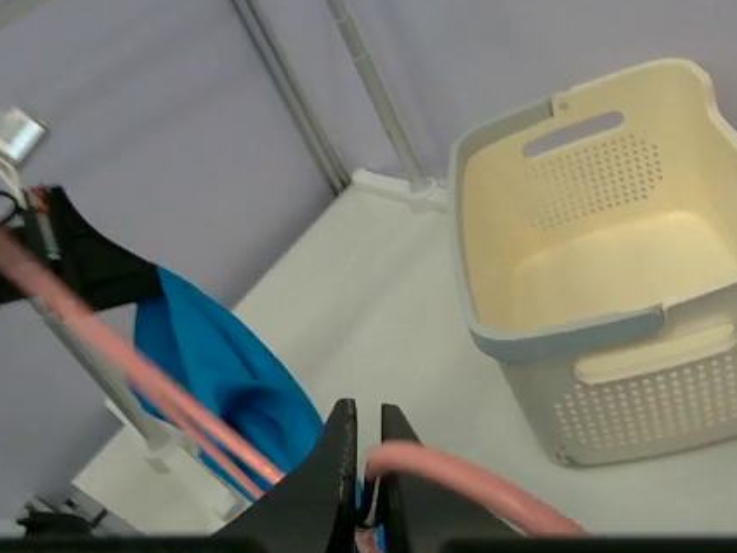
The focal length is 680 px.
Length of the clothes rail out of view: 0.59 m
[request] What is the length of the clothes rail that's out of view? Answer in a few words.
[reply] 0.59 m
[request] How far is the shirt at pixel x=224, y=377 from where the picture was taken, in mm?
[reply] 512 millimetres
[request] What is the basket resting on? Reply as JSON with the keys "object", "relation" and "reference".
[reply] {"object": "basket", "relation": "on", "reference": "white surface"}
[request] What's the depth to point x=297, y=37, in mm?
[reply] 1097 millimetres
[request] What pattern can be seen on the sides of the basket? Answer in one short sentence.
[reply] The sides have rows of small round holes.
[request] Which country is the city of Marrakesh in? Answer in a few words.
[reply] Morocco
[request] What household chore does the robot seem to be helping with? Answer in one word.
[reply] Laundry
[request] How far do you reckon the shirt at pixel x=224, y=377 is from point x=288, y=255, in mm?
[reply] 660 millimetres
